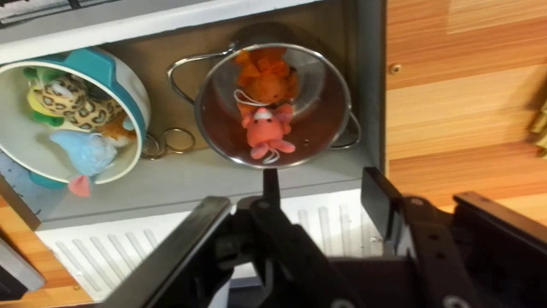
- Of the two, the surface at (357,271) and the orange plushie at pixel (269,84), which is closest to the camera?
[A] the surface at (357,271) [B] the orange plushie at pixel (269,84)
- A
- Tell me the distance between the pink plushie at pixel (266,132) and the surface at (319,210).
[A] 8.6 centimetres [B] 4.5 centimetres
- A
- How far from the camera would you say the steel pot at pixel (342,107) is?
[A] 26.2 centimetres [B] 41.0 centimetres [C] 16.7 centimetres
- A
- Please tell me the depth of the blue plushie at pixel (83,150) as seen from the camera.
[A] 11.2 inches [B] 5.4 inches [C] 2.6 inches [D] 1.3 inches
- A
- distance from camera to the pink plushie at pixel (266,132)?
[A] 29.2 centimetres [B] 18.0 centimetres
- A
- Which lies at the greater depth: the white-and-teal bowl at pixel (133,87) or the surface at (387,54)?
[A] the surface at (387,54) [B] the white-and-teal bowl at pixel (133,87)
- B
